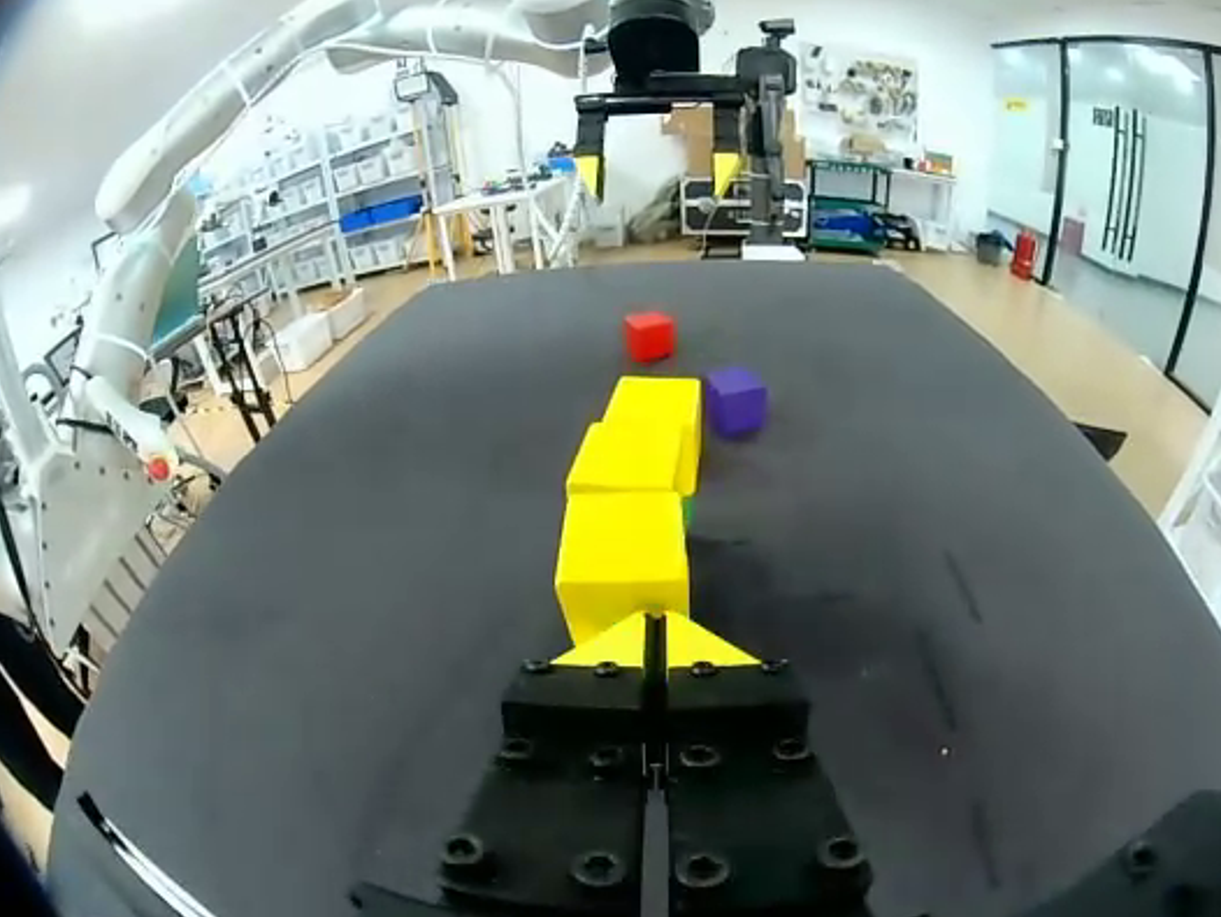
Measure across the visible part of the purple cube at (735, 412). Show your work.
Physical span ~ 4.3 cm
Endpoints: (735, 367), (735, 437)
Span in pixels = 437 - 367 = 70 px
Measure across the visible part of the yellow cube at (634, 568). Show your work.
Physical span ~ 2.9 cm
Endpoints: (558, 568), (685, 568)
Span in pixels = 685 - 558 = 127 px
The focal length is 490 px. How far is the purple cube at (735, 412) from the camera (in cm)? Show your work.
Depth = focal length * physical span / span in pixels = 490 * 4.3 / 70 = 30.1 cm
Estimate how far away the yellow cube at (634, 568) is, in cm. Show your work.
Depth = focal length * physical span / span in pixels = 490 * 2.9 / 127 = 11.2 cm
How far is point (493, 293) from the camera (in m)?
0.559
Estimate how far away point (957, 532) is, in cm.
22.3
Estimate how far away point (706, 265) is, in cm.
60.2
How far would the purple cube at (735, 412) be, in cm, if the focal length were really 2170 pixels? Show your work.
Depth = focal length * physical span / span in pixels = 2170 * 4.3 / 70 = 133.3 cm
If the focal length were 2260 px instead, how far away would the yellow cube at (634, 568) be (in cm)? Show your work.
Depth = focal length * physical span / span in pixels = 2260 * 2.9 / 127 = 51.6 cm
